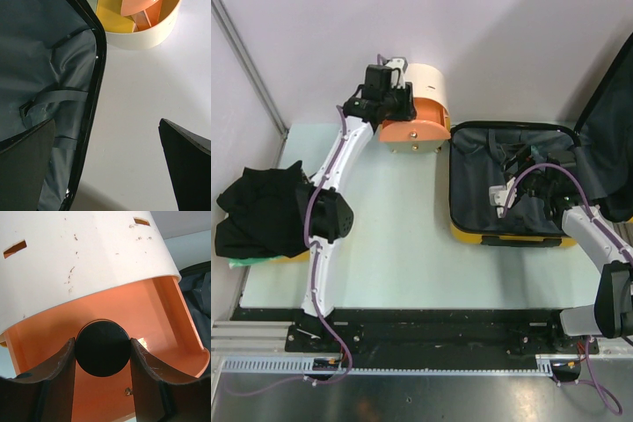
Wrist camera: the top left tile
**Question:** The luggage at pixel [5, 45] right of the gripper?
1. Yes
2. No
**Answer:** 2.

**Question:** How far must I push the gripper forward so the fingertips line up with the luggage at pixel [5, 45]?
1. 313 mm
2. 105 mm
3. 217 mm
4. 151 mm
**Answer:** 4.

